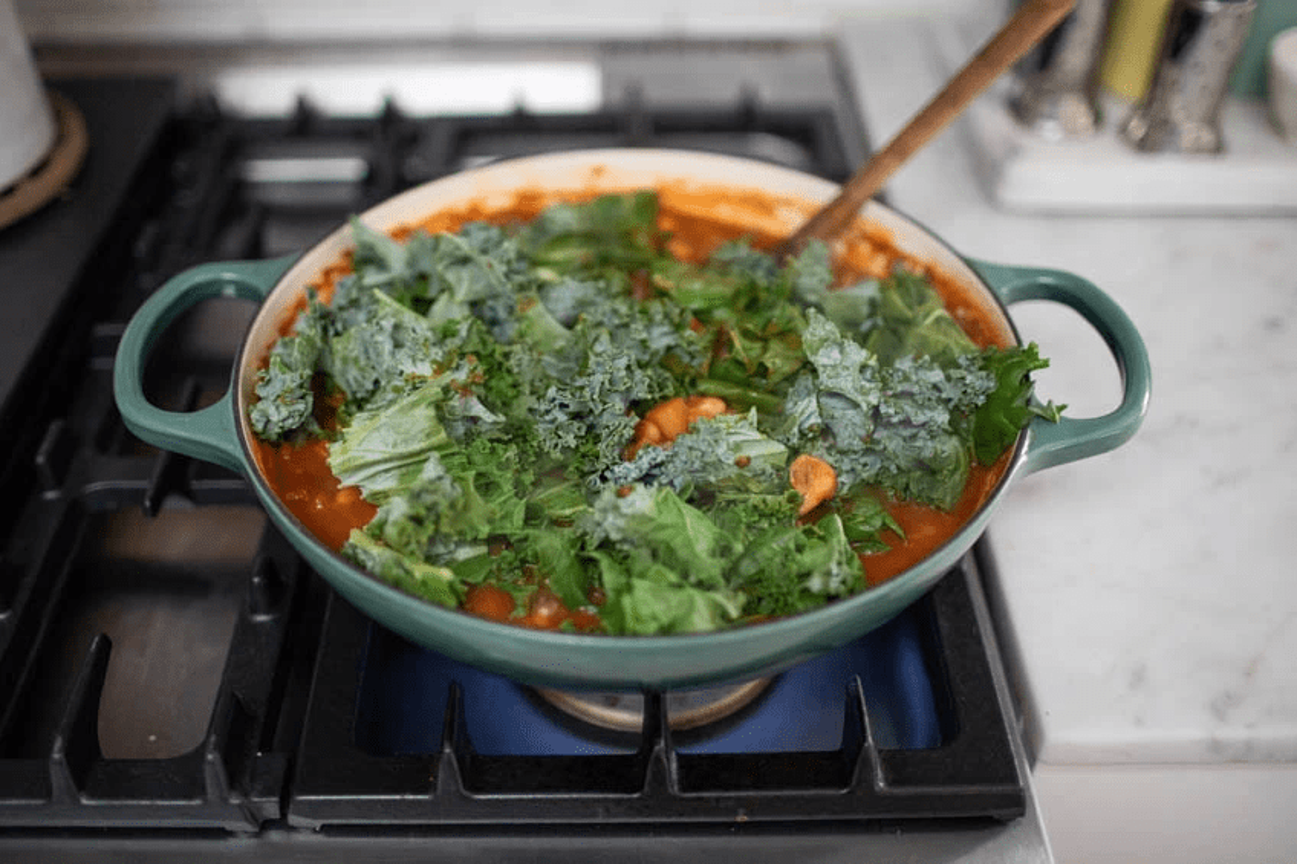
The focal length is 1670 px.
Seen from the camera, the pot rim at <617, 644> lies at a depth of 56.1 cm.
Taking the pot rim at <617, 644> and the burner at <678, 705> at their real sizes, the bigger is the pot rim.
